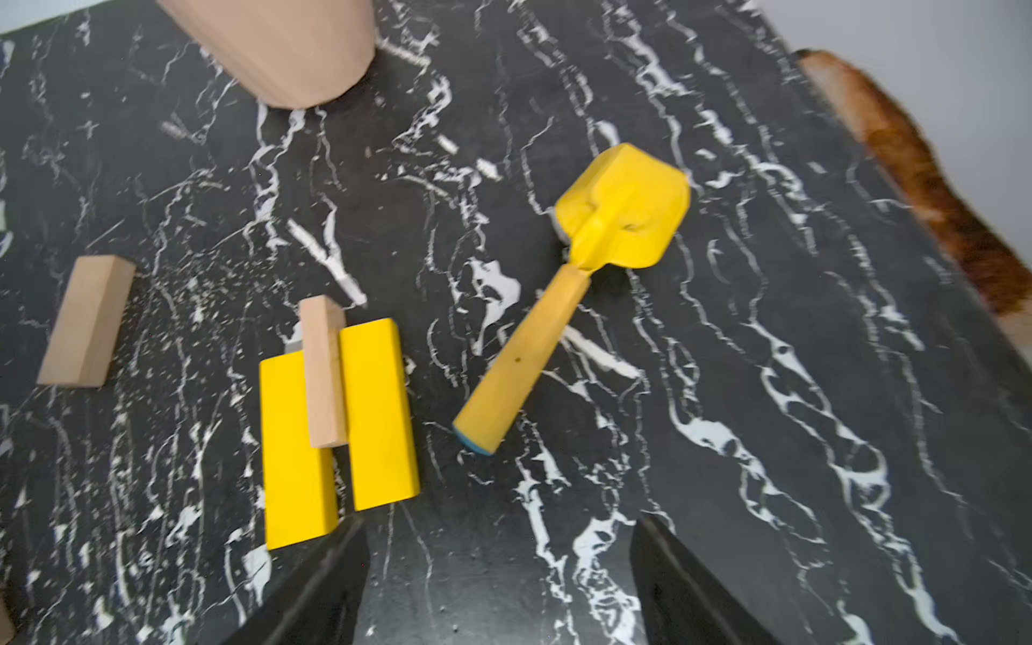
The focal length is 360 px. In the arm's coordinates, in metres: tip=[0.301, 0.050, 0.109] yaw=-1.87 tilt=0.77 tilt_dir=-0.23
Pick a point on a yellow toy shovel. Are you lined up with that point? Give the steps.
Yellow toy shovel: pixel (559, 312)
Spot straight below the gripper: (515, 490)
Gap right in the image ≈ 0.024 m
Gap up in the image ≈ 0.083 m
Image right, in the arm's axes = (cos(yaw), sin(yaw)) = (cos(-1.87), sin(-1.87)) = (-0.295, -0.956)
Image up, in the arm's axes = (-sin(yaw), cos(yaw)) = (0.956, -0.295)
Move = gap right × image right + gap up × image up = 0.024 × (-0.295, -0.956) + 0.083 × (0.956, -0.295) = (0.072, -0.047) m
Target = tip + move = (0.301, 0.050) + (0.072, -0.047) = (0.373, 0.003) m
Length of the move = √(0.072² + (-0.047)²) = 0.086 m
Lined up (within 0.02 m)? 0.086 ≥ 0.02, so no
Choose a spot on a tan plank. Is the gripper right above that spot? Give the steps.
Tan plank: pixel (324, 374)
Spot straight below the gripper: (515, 490)
Gap right in the image ≈ -0.099 m
Gap up in the image ≈ 0.053 m
Image right, in the arm's axes = (cos(yaw), sin(yaw)) = (cos(-1.87), sin(-1.87)) = (-0.295, -0.956)
Image up, in the arm's axes = (-sin(yaw), cos(yaw)) = (0.956, -0.295)
Move = gap right × image right + gap up × image up = -0.099 × (-0.295, -0.956) + 0.053 × (0.956, -0.295) = (0.080, 0.079) m
Target = tip + move = (0.301, 0.050) + (0.080, 0.079) = (0.381, 0.129) m
Length of the move = √(0.080² + 0.079²) = 0.112 m
Lined up (within 0.02 m)? 0.112 ≥ 0.02, so no
